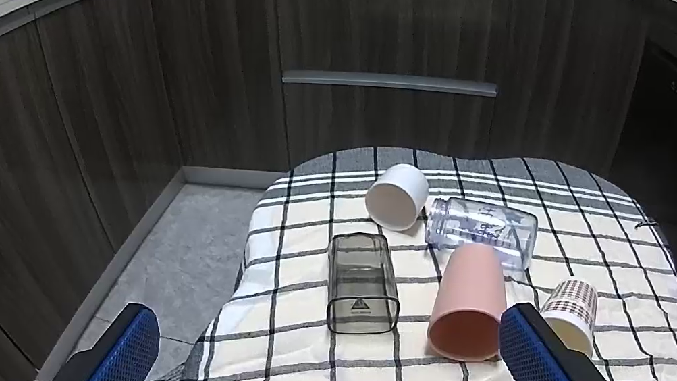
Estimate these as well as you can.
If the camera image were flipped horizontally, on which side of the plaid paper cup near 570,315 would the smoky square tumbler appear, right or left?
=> Right
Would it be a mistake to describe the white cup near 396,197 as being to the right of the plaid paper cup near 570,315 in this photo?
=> Yes
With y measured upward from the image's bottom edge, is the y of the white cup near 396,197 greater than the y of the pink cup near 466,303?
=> Yes
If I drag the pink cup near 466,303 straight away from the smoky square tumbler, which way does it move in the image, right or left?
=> Right
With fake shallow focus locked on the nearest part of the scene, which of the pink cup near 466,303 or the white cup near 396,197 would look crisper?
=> The pink cup
